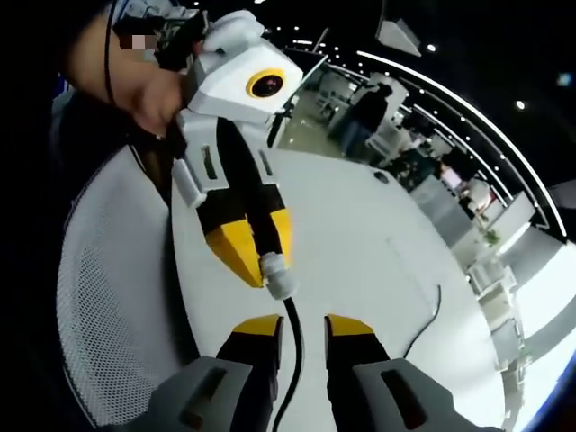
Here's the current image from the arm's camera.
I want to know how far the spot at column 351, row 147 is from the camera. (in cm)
Roughly 311.5 centimeters.
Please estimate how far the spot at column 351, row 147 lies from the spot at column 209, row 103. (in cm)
About 344.4 centimeters.
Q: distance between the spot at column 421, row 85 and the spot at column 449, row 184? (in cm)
299.3 centimeters
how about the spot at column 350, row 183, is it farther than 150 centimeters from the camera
Nope
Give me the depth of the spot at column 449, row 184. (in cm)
Roughly 255.2 centimeters.
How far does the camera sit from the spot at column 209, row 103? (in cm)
9.4 centimeters or so.
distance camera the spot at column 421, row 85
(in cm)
It's roughly 311.6 centimeters from the lens.
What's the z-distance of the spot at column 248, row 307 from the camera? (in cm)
27.4 centimeters, roughly.
